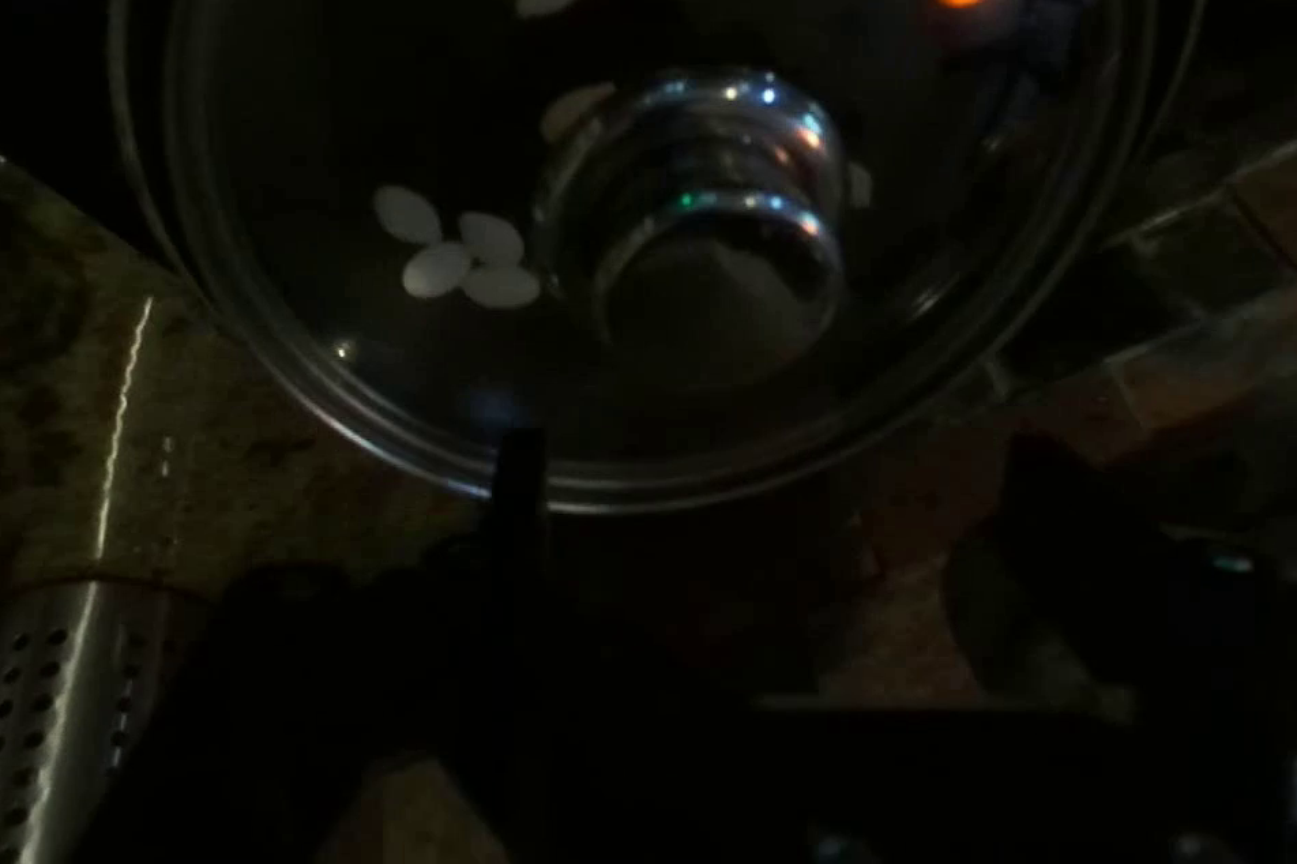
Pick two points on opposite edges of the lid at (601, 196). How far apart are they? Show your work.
Actual size ≈ 19.7 cm
Edge pixels: (175, 196), (1098, 196)
Size in pixels = 1098 − 175 = 923 px
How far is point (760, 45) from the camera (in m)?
0.218
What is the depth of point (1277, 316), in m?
0.332
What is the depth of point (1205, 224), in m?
0.362
